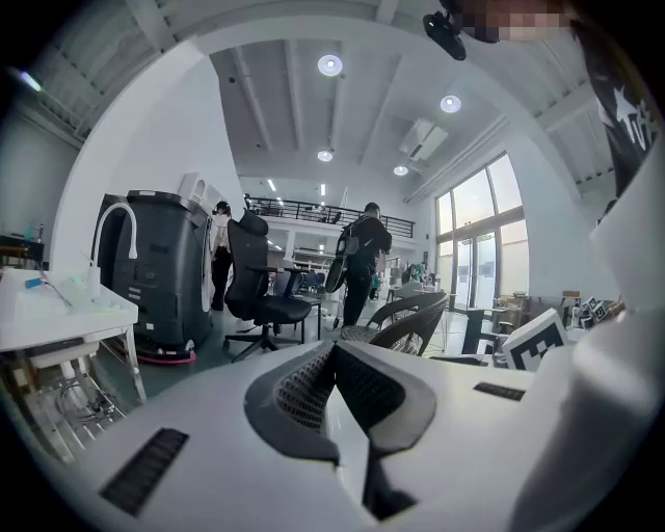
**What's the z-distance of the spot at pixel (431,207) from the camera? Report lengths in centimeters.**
523.3 centimeters

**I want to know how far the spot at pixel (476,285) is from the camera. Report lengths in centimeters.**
343.6 centimeters

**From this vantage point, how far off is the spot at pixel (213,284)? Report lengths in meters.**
1.837 meters

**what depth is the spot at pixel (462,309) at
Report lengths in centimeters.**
375.8 centimeters

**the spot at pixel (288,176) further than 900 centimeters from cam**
No

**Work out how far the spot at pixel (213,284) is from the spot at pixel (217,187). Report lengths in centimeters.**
182.2 centimeters

